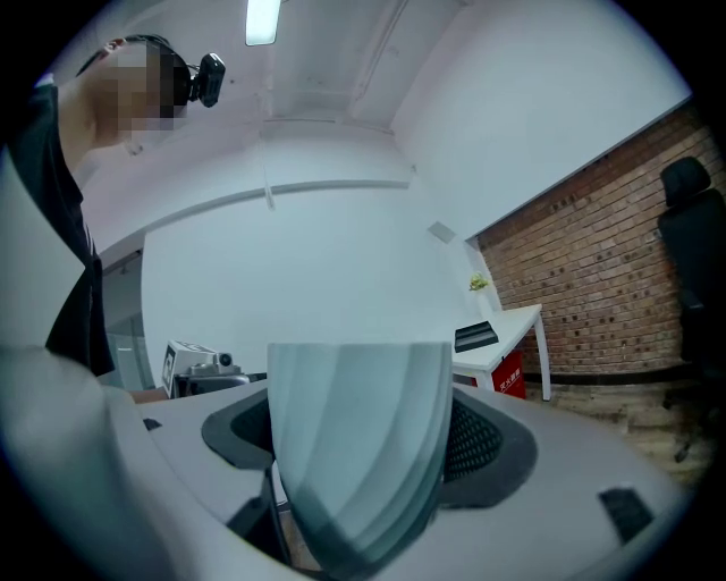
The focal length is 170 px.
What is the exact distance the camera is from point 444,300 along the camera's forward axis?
126.4 cm

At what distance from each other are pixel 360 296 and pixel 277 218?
0.743 metres

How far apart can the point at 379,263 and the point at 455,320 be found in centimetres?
75.6

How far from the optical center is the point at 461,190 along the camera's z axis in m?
1.168

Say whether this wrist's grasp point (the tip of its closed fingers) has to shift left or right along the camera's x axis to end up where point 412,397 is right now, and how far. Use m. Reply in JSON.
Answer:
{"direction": "right", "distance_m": 0.028}

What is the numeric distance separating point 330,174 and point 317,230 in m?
0.522

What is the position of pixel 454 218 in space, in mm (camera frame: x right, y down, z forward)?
(789, -641, 1320)

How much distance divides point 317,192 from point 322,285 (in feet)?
2.377

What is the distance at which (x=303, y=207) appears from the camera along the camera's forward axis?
1075 mm

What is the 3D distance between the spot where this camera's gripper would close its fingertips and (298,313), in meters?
0.872

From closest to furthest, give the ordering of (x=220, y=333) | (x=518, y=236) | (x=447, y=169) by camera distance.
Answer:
(x=220, y=333) < (x=518, y=236) < (x=447, y=169)

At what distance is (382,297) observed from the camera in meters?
1.093

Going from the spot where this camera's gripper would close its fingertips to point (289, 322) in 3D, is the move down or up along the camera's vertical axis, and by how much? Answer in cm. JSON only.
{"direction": "down", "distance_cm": 11.4}

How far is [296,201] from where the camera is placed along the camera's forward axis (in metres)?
1.069

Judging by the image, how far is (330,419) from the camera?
0.065 m

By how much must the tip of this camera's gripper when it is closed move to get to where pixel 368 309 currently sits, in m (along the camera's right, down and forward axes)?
(0.035, 0.052, 0.936)

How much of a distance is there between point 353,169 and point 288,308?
1.201 m

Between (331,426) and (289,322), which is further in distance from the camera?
(289,322)

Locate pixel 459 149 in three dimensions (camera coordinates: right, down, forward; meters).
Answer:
(0.771, -1.144, 1.024)

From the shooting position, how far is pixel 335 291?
39.50 inches

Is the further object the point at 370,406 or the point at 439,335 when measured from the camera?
the point at 439,335

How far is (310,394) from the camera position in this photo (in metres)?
0.067

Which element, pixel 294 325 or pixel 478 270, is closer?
pixel 294 325

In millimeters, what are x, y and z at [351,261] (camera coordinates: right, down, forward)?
(-80, -196, 1085)

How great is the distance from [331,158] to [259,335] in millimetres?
1434

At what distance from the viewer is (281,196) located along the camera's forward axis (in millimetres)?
1042

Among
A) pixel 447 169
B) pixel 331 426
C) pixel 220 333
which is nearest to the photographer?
pixel 331 426
